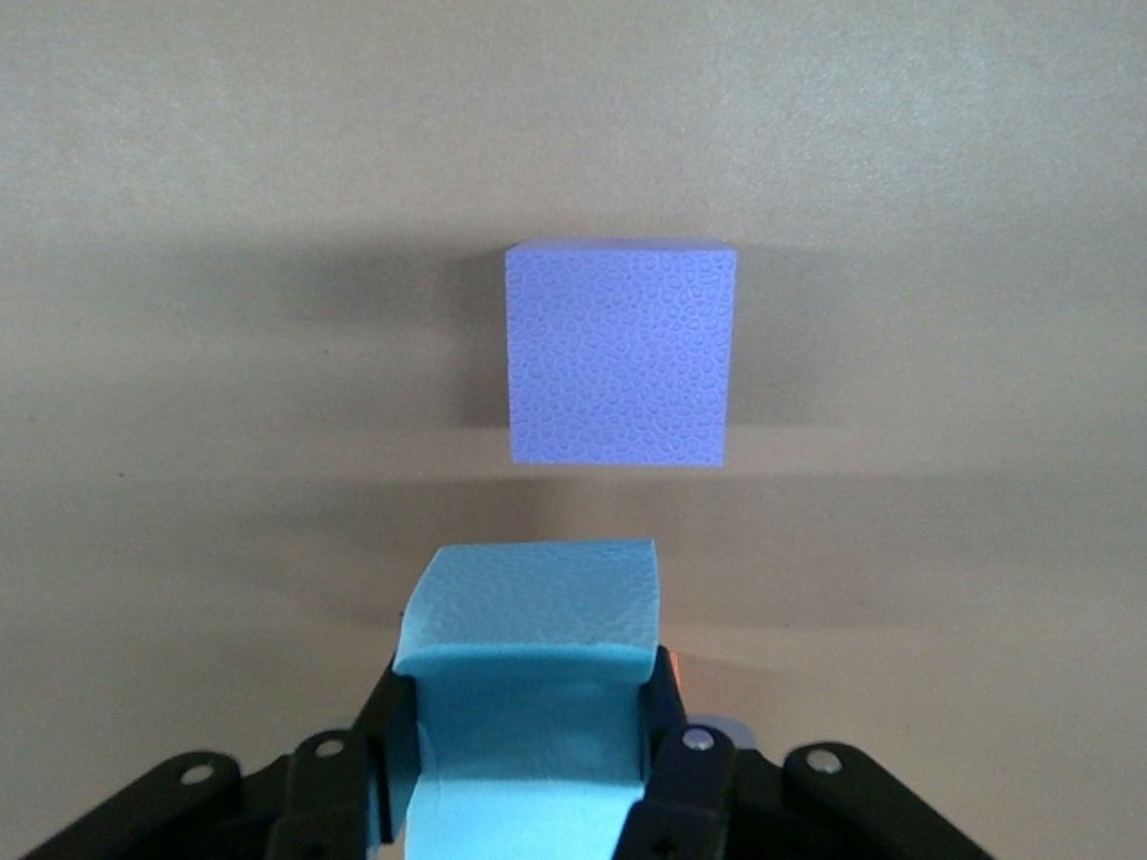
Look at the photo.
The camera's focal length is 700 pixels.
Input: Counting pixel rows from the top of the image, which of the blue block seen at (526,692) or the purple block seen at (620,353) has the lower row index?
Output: The purple block
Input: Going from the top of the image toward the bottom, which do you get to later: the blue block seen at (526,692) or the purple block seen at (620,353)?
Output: The blue block
